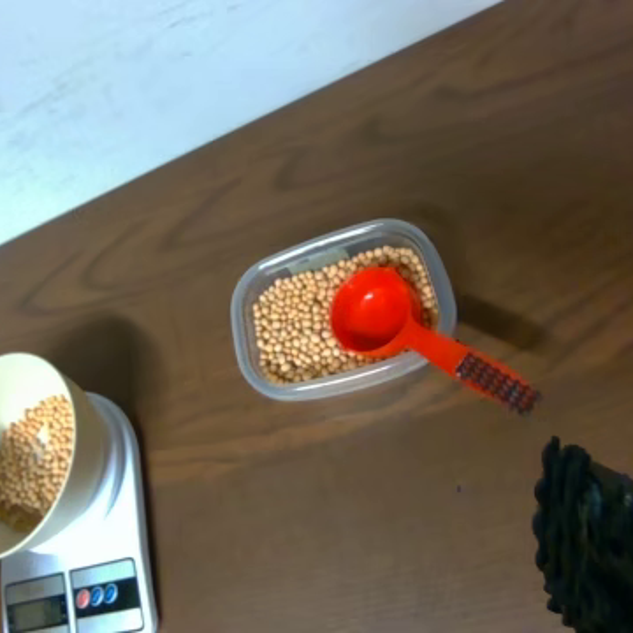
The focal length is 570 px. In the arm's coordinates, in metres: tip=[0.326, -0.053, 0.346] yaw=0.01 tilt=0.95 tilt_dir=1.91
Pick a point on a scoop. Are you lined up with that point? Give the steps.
Scoop: at (378, 331)
Where the gripper would land if it went straight down: (451, 575)
Offset right in the image ≈ -0.020 m
Offset up in the image ≈ 0.158 m
Image right, in the arm's axes = (cos(yaw), sin(yaw)) = (cos(0.01), sin(0.01)) = (1.000, 0.010)
Image up, in the arm's axes = (-sin(yaw), cos(yaw)) = (-0.010, 1.000)
Move = offset right × image right + offset up × image up = -0.020 × (1.000, 0.010) + 0.158 × (-0.010, 1.000) = (-0.022, 0.158) m
Target = tip + move = (0.326, -0.053) + (-0.022, 0.158) = (0.304, 0.105) m
Distance to move = √((-0.022)² + 0.158²) = 0.160 m
Lined up (within 0.02 m)? 0.160 ≥ 0.02, so no
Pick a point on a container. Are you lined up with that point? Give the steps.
Container: at (340, 245)
Where the gripper would land if it went straight down: (451, 575)
Offset right in the image ≈ -0.041 m
Offset up in the image ≈ 0.227 m
Image right, in the arm's axes = (cos(yaw), sin(yaw)) = (cos(0.01), sin(0.01)) = (1.000, 0.010)
Image up, in the arm's axes = (-sin(yaw), cos(yaw)) = (-0.010, 1.000)
Move = offset right × image right + offset up × image up = -0.041 × (1.000, 0.010) + 0.227 × (-0.010, 1.000) = (-0.043, 0.227) m
Target = tip + move = (0.326, -0.053) + (-0.043, 0.227) = (0.283, 0.174) m
Distance to move = √((-0.043)² + 0.227²) = 0.231 m
Lined up (within 0.02 m)? 0.231 ≥ 0.02, so no
